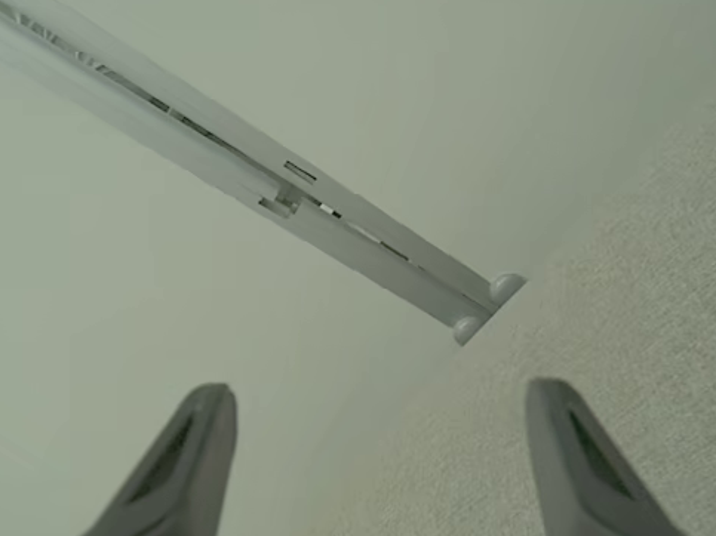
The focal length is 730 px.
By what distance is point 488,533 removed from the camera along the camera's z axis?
324 millimetres

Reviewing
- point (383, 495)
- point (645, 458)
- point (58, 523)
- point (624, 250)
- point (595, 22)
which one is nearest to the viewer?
point (645, 458)

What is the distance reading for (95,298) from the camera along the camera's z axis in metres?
0.863

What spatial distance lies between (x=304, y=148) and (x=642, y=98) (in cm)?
33.3

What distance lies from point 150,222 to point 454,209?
333mm

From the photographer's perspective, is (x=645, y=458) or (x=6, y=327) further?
(x=6, y=327)

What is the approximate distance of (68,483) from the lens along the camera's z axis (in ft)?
3.284

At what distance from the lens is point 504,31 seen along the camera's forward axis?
0.700 metres

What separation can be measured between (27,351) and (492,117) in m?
0.624

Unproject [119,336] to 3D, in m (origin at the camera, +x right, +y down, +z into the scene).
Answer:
(-0.291, 0.085, 0.886)

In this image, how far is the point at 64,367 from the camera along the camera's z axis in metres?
0.911

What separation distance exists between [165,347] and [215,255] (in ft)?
0.482

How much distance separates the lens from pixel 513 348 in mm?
416

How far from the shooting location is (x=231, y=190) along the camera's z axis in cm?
79.3

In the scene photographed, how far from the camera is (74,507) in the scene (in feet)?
3.348

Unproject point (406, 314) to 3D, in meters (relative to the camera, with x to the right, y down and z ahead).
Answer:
(0.058, 0.056, 0.850)

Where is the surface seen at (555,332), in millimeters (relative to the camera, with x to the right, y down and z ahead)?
(104, 34, 382)

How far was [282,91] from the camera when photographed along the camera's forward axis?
2.427ft

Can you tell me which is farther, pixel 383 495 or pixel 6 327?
pixel 6 327

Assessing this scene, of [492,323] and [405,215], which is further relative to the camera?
[405,215]

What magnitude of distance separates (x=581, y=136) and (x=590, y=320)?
0.430 meters

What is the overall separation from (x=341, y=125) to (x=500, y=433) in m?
0.456

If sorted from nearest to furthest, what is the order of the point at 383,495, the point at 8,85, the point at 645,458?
the point at 645,458, the point at 383,495, the point at 8,85
